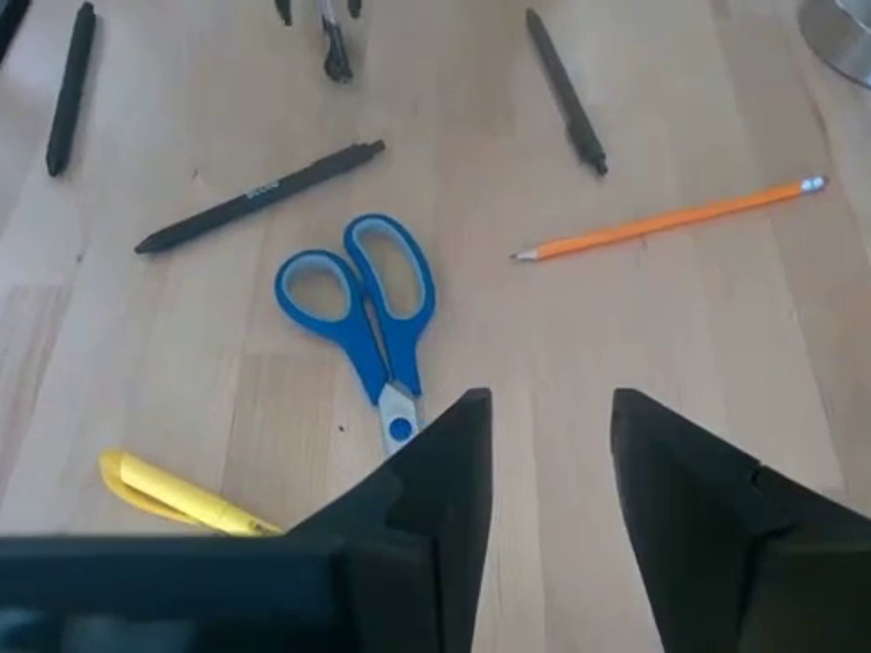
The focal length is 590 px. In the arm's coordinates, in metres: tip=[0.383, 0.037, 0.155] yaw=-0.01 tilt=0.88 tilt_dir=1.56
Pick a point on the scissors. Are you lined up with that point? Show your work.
Scissors: at (401, 345)
Going straight down, the gripper lands at: (528, 558)
Gap right in the picture ≈ -0.059 m
Gap up in the picture ≈ 0.093 m
Picture right, in the arm's axes = (cos(yaw), sin(yaw)) = (cos(-0.01), sin(-0.01)) = (1.000, -0.010)
Picture up, in the arm's axes = (-sin(yaw), cos(yaw)) = (0.010, 1.000)
Move = gap right × picture right + gap up × picture up = -0.059 × (1.000, -0.010) + 0.093 × (0.010, 1.000) = (-0.058, 0.094) m
Target = tip + move = (0.383, 0.037) + (-0.058, 0.094) = (0.325, 0.131) m
Distance to move = √((-0.058)² + 0.094²) = 0.110 m
Lined up (within 0.02 m)? 0.110 ≥ 0.02, so no
